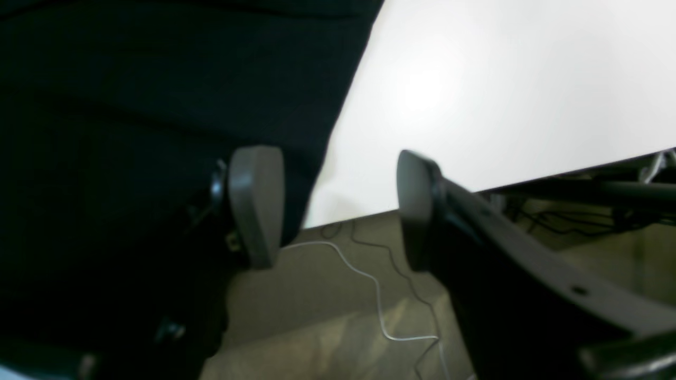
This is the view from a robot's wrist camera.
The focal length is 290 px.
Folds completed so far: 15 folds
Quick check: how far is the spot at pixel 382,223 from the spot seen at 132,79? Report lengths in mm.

894 mm

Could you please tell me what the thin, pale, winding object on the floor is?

A white cable

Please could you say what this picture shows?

The picture shows a gripper's two dark fingers near the edge of a white table with black fabric on it, with cables on the floor below.

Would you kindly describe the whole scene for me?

Two dark gripper fingers reach in from the bottom of the view, over the edge of a white tabletop. Black fabric covers the left side of the surface. Below the edge, a brownish-grey floor is visible with a white cable and some darker cables on it.

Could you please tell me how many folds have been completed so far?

15 folds

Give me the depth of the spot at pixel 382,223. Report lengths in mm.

970 mm

